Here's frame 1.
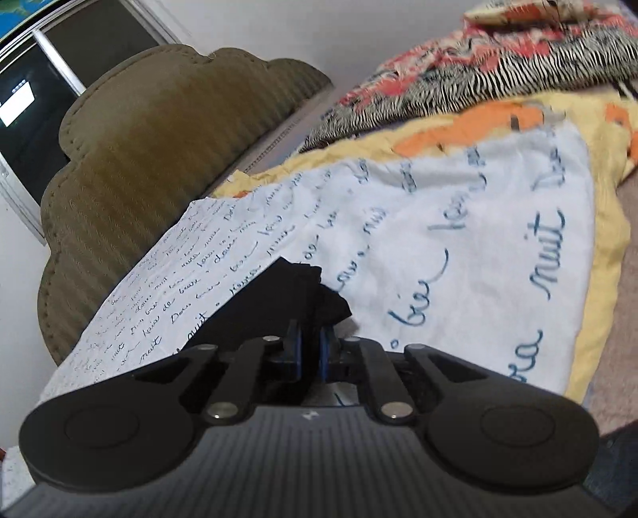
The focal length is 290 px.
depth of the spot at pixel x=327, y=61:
163.7 centimeters
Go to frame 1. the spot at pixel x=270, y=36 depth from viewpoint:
146.3 centimeters
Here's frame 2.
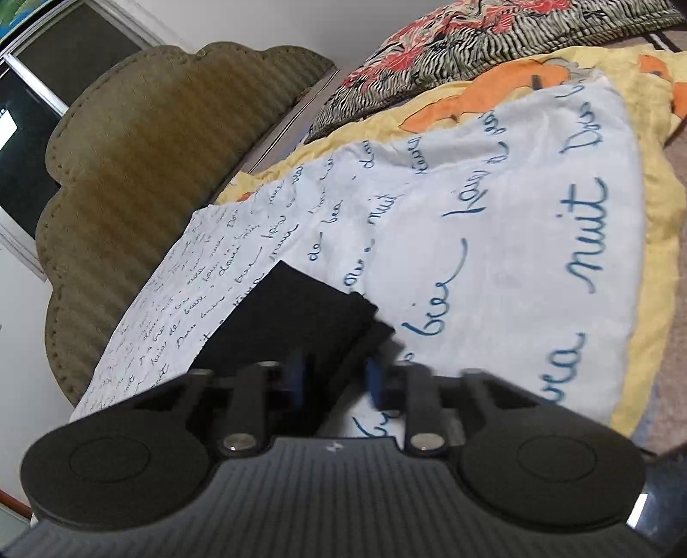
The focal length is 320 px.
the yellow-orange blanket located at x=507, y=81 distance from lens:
20.5 centimeters
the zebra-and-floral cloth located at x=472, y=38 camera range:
35.2 centimeters
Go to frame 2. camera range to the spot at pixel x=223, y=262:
41.7 centimeters
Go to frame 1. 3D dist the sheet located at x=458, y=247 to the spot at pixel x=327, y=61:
191.3 centimeters
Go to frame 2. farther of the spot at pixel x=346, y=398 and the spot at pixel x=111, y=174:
the spot at pixel x=111, y=174
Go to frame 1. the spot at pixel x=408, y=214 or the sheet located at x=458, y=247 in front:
the sheet located at x=458, y=247
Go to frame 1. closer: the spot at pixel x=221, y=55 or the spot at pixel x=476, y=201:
the spot at pixel x=476, y=201
